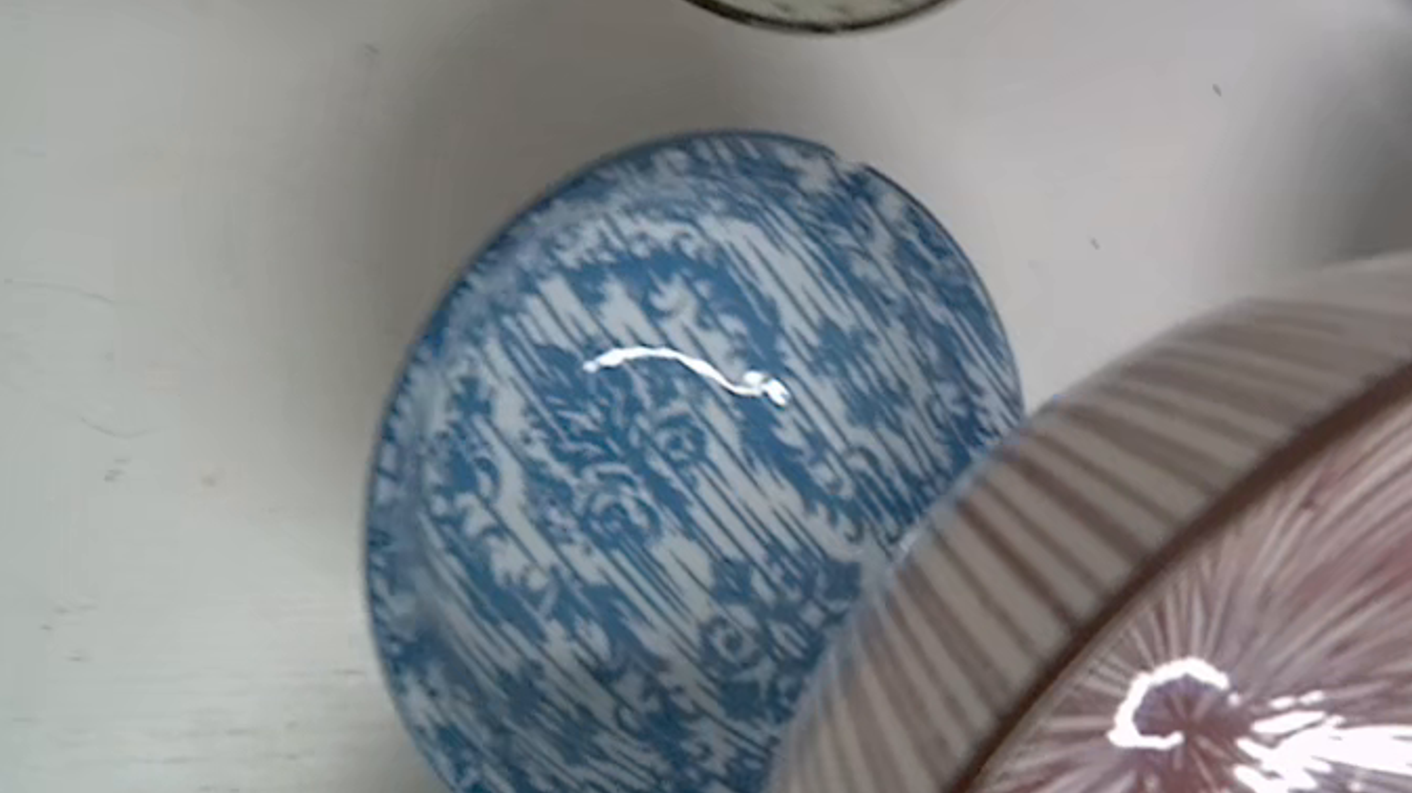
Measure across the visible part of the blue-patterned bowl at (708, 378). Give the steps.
Physical size ≈ 11.5 cm
Opposite edges: (455, 792), (855, 166)
Size in the image = √((855 − 455)² + (792 − 166)²) = 743 px
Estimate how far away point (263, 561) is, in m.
0.26
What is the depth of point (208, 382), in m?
0.25
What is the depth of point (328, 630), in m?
0.27
